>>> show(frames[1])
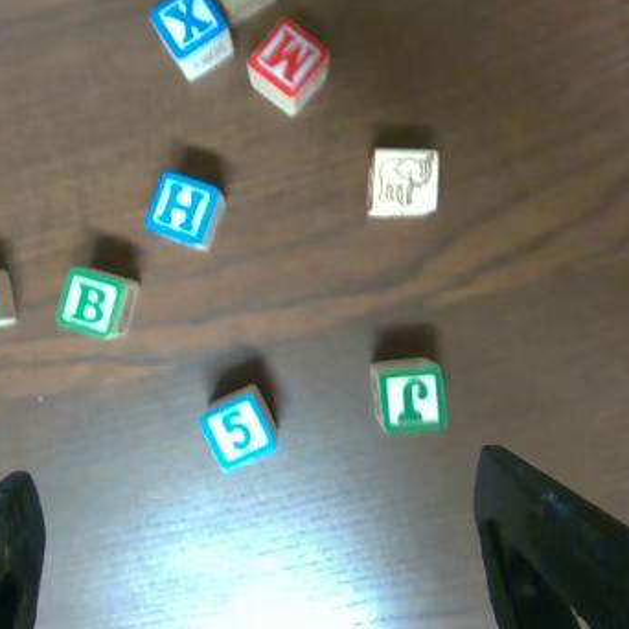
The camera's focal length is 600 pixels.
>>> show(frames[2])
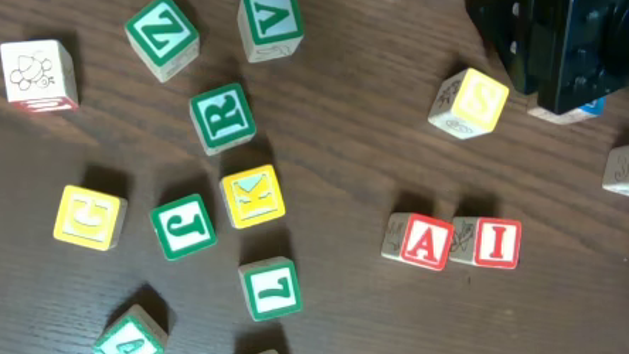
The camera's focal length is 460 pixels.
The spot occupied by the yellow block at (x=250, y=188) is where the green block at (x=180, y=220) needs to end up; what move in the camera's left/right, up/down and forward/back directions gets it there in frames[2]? right 0.038 metres, up 0.018 metres and forward 0.004 metres
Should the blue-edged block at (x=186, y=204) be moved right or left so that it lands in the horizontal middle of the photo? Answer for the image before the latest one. right
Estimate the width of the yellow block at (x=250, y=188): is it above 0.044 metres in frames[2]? no
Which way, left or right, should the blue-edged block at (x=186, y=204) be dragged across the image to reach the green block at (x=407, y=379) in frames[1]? right
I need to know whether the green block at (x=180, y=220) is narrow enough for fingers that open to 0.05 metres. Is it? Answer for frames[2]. yes
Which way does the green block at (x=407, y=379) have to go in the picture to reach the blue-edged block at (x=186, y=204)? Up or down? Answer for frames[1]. up
